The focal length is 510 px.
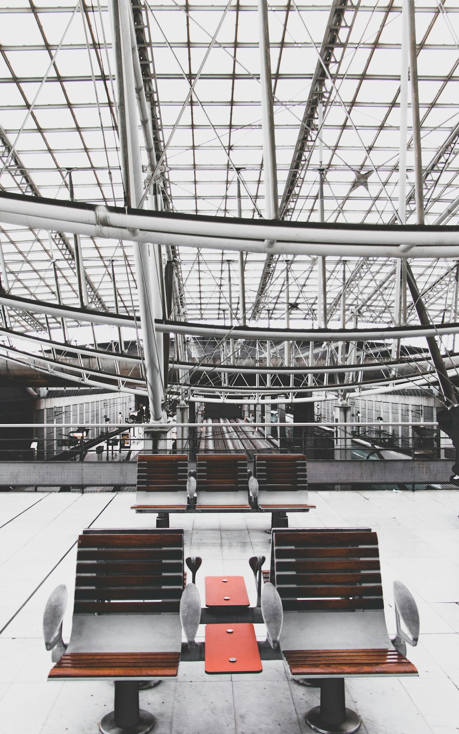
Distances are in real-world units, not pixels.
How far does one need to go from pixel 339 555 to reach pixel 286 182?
1535 centimetres

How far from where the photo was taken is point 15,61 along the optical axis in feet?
41.0

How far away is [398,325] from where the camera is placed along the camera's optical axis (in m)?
9.84

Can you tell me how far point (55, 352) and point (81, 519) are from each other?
501 inches

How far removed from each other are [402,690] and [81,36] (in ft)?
46.8

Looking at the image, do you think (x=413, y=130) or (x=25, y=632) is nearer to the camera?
(x=25, y=632)

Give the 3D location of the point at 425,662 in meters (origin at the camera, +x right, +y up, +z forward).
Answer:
(1.35, -2.03, 3.48)

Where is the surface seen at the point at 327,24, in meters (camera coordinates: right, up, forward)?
(2.19, 7.62, 11.26)

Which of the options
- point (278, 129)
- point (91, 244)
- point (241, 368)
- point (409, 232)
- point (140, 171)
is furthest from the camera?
point (91, 244)

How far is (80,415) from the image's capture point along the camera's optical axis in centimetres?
3425

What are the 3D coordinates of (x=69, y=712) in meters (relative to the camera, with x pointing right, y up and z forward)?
(-0.93, -2.01, 2.95)

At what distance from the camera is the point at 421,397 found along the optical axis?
86.9 feet

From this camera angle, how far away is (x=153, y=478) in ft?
21.0

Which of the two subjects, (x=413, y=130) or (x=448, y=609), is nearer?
(x=448, y=609)

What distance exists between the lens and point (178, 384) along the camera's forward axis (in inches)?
555

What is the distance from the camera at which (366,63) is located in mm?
13180

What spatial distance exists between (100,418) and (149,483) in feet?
110

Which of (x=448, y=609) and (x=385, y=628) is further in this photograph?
(x=448, y=609)

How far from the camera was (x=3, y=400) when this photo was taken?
24938mm

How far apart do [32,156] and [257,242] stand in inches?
555

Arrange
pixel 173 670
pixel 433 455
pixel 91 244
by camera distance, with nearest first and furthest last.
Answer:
pixel 173 670
pixel 433 455
pixel 91 244

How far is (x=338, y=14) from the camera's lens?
11.2 meters

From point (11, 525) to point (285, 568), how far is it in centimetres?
482
